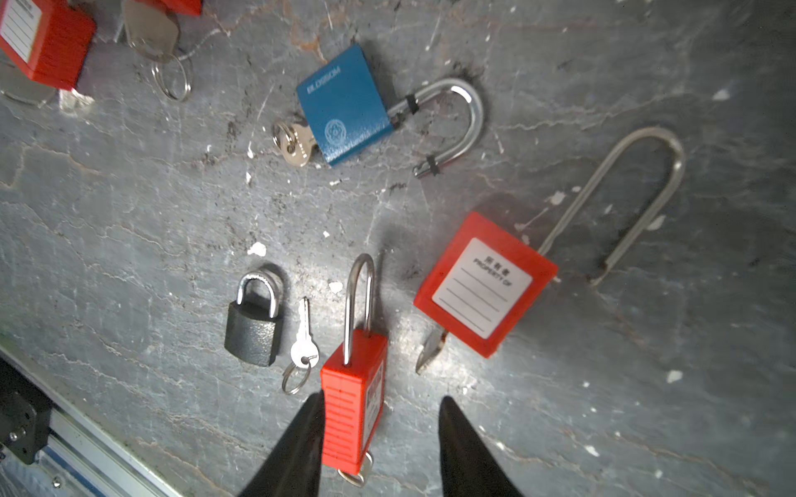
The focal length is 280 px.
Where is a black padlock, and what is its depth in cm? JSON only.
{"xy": [253, 338], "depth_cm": 15.9}
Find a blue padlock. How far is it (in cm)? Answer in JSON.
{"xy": [349, 119], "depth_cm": 12.3}
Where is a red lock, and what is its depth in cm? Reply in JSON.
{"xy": [62, 26], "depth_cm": 15.9}
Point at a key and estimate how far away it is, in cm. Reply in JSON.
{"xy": [302, 351], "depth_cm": 16.6}
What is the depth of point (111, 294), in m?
0.20
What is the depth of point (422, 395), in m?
0.15
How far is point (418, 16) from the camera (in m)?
0.12
